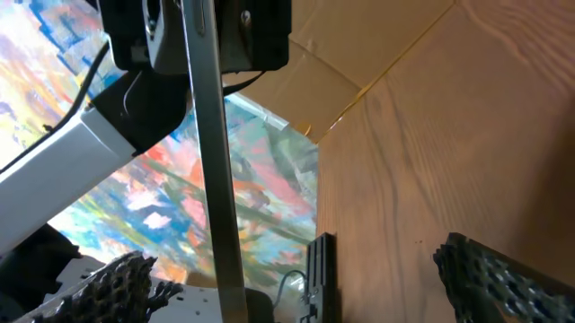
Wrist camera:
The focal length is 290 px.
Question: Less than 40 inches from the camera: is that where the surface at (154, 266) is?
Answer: No

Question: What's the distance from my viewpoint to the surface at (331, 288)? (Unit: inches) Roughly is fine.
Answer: 19 inches

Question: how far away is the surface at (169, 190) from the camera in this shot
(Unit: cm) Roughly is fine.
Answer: 114 centimeters

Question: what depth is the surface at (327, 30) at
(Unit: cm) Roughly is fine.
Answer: 65 centimeters

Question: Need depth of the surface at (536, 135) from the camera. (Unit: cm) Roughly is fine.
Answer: 31 centimeters

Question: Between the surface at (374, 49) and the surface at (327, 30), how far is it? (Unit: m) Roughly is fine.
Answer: 0.12 meters

